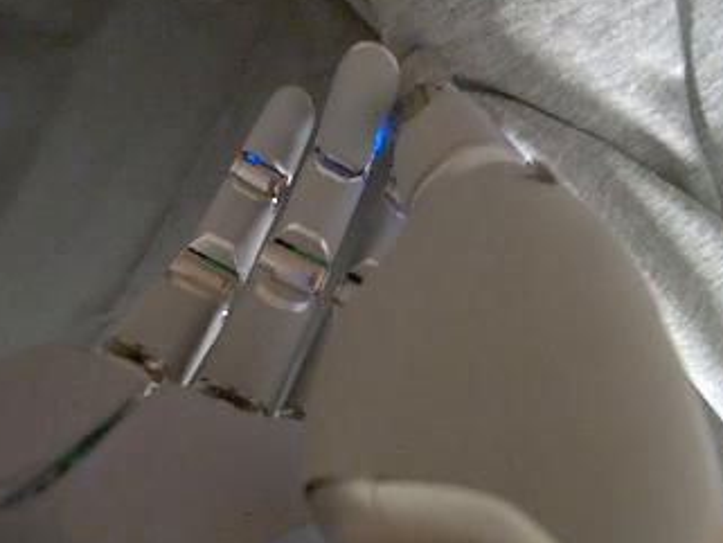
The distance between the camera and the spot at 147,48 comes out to 12.8 inches.
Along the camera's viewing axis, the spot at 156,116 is 13.4 inches out.
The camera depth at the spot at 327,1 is 14.3 inches.
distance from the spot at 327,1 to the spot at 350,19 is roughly 0.8 inches
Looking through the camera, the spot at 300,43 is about 14.4 inches away.
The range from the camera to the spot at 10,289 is 13.4 inches.
